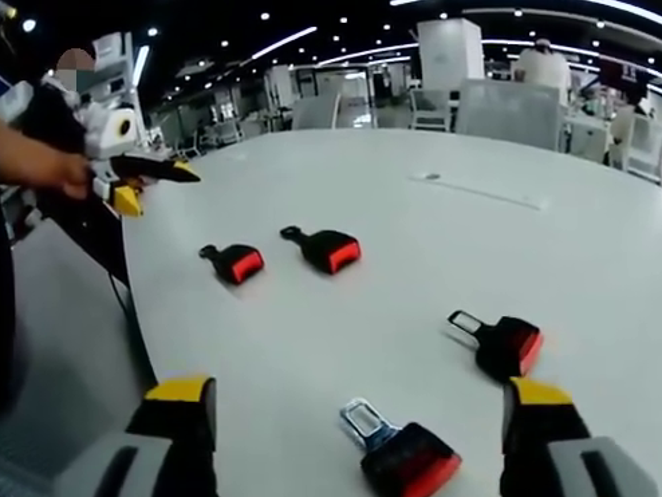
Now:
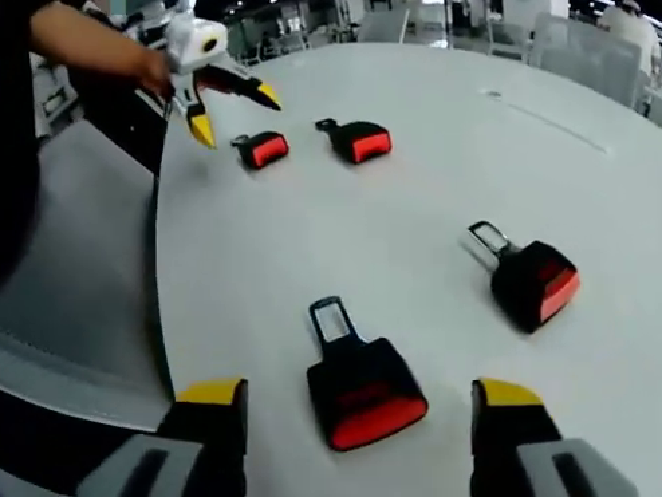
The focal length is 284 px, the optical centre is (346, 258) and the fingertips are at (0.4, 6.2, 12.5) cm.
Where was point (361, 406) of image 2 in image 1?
[416, 471]
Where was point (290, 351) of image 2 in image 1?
[333, 451]
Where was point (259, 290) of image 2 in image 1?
[281, 401]
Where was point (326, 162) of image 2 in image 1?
[301, 273]
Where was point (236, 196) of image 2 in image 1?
[227, 314]
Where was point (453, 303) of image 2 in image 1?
[450, 382]
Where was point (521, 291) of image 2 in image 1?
[502, 360]
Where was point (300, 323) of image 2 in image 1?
[335, 426]
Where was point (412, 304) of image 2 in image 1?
[418, 390]
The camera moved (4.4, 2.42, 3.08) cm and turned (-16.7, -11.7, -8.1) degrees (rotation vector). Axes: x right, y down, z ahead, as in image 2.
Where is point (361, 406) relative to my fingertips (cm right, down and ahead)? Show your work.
In image 1: (416, 471)
Lens distortion: too large to triangulate
Depth by eye: about 10.7 cm
Right of the camera: about 0.6 cm
Down from the camera: about 6.2 cm
Offset = (right, down, depth) - fingertips = (0.6, 6.2, 10.7) - (0.4, 6.2, 12.5) = (0.2, 0.0, -1.8) cm
Between the fingers? yes
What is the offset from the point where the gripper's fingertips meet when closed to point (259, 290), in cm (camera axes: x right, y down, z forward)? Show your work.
In image 1: (281, 401)
Lens distortion: too large to triangulate
Depth by eye: about 19.9 cm
Right of the camera: about -6.3 cm
Down from the camera: about 2.3 cm
Offset = (right, down, depth) - fingertips = (-6.3, 2.3, 19.9) - (0.4, 6.2, 12.5) = (-6.7, -3.9, 7.4) cm
Between the fingers? no
